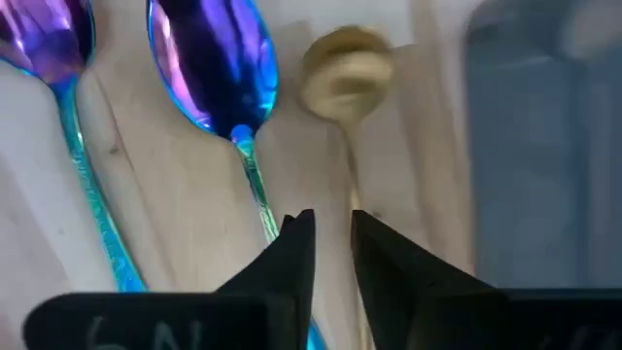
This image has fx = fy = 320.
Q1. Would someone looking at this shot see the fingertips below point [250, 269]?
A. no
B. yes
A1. A. no

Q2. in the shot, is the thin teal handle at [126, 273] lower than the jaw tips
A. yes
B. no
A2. A. yes

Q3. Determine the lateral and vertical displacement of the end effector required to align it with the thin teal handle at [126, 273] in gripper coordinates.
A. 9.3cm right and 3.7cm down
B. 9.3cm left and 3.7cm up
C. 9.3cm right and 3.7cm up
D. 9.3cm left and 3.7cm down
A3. D. 9.3cm left and 3.7cm down

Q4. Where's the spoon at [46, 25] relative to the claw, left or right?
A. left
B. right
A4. A. left

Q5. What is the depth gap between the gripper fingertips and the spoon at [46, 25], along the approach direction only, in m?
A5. 0.020m.

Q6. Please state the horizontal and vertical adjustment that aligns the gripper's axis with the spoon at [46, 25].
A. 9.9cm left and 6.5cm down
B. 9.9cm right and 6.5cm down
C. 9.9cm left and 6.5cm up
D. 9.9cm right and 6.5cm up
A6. C. 9.9cm left and 6.5cm up

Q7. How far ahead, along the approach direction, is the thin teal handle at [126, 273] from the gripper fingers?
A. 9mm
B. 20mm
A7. B. 20mm

